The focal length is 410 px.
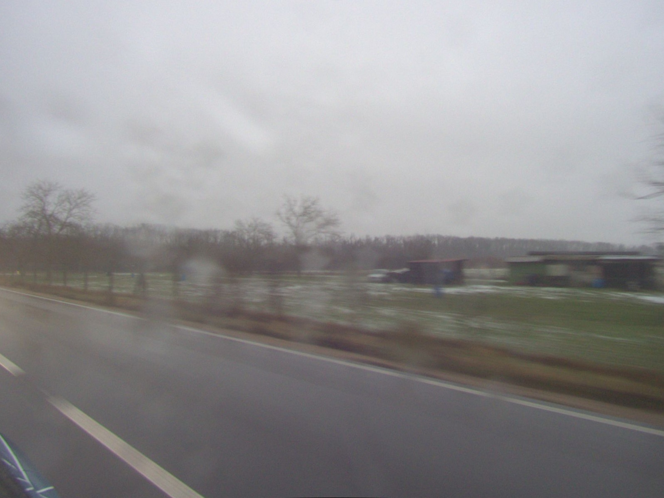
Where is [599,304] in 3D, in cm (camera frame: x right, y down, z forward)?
(1482, 300, 2266)

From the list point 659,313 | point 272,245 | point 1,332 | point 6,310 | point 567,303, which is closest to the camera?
point 1,332

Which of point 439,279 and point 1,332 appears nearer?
point 1,332

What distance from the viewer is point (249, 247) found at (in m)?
67.2

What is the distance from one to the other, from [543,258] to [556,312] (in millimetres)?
17721

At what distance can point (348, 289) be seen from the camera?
3497 cm

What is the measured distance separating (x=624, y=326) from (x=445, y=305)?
359 inches

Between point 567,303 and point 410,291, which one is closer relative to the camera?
point 567,303

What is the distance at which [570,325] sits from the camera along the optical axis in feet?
48.8

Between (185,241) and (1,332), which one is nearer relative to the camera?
(1,332)

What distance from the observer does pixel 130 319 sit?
1115cm

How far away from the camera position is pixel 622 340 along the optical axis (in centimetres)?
1214

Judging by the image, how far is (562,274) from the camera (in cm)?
3310

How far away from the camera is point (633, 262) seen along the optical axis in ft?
101

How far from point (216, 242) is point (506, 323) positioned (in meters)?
67.8

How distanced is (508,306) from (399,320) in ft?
27.2

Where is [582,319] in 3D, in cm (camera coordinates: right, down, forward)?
(1034, 284, 1691)

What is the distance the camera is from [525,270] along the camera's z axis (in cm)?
3595

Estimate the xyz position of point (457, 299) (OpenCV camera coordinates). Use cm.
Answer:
(776, 306, 2550)

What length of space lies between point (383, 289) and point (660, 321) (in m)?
21.2

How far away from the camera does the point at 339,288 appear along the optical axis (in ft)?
119

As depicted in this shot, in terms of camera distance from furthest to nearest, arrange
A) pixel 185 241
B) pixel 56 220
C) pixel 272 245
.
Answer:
pixel 185 241, pixel 272 245, pixel 56 220

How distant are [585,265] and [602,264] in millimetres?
1231
